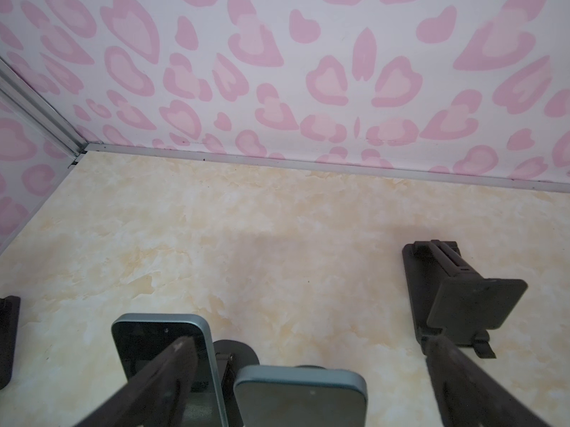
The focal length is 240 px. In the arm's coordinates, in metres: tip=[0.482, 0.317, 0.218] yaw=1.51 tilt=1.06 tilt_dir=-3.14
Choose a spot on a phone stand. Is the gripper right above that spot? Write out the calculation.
Phone stand: pixel (461, 304)
Where the gripper would land: (314, 359)
Error right in the image ≈ 0.127 m
Error up in the image ≈ 0.045 m
Image right, in the arm's axes = (cos(yaw), sin(yaw)) = (cos(1.51), sin(1.51)) = (0.061, 0.998)
Image up, in the arm's axes = (-sin(yaw), cos(yaw)) = (-0.998, 0.061)
Move = error right · image right + error up · image up = 0.127 · (0.061, 0.998) + 0.045 · (-0.998, 0.061) = (-0.037, 0.129) m
New position = tip + move = (0.482, 0.317) + (-0.037, 0.129) = (0.445, 0.446) m
Distance to move = √((-0.037)² + 0.129²) = 0.134 m
Lined up (within 0.02 m)? 0.134 ≥ 0.02, so no
